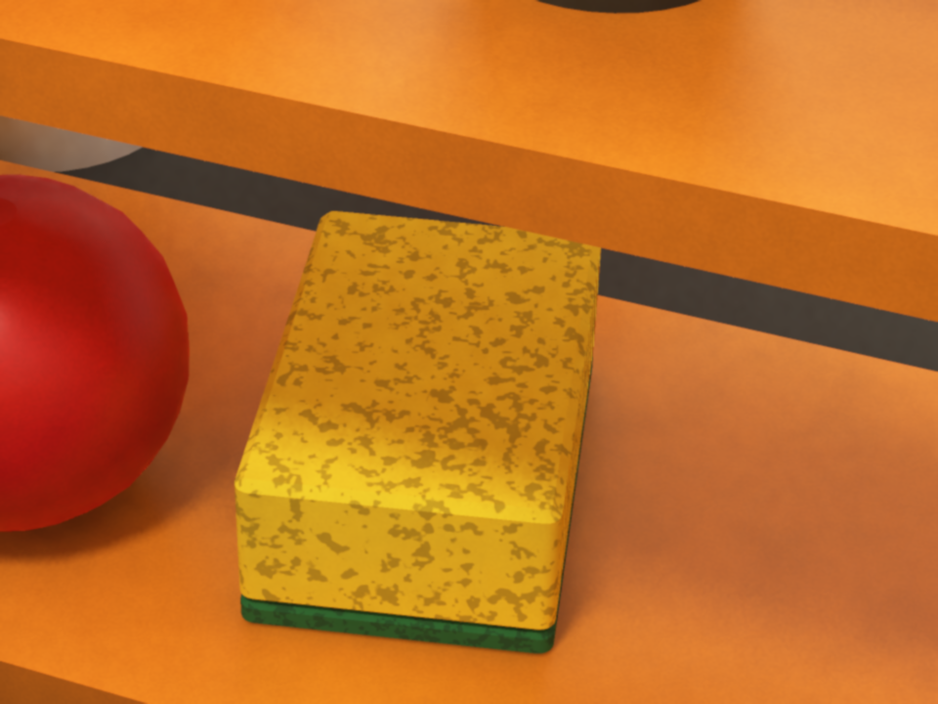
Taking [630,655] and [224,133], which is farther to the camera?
[630,655]

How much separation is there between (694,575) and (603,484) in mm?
35

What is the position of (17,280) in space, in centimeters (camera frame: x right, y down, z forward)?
(-9.1, -1.4, 45.4)

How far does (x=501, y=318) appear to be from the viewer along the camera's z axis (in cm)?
49.7

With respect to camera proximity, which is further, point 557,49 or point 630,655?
point 630,655

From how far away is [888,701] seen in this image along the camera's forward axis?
0.461 meters

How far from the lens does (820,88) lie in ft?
1.191

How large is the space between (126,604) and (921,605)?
0.558ft

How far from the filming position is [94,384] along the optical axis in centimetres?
45.7

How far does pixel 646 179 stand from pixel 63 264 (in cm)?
16.1

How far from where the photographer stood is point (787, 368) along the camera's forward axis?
550mm

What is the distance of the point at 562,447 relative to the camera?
46.2 cm

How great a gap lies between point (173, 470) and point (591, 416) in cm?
9.9

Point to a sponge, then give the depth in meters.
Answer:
[421, 435], 0.464 meters

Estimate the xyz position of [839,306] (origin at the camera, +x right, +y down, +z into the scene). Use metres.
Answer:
(0.098, -0.012, 0.597)

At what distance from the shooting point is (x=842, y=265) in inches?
13.33

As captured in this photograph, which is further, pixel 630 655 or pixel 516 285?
pixel 516 285

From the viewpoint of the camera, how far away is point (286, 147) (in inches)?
14.25
